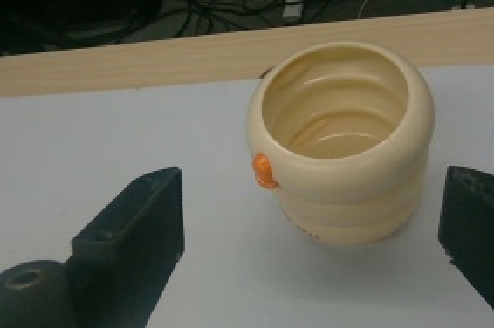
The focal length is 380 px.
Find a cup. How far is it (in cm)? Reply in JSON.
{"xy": [339, 123], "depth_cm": 26.7}
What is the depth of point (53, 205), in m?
0.342
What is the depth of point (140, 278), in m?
0.073
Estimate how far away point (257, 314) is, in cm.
24.7
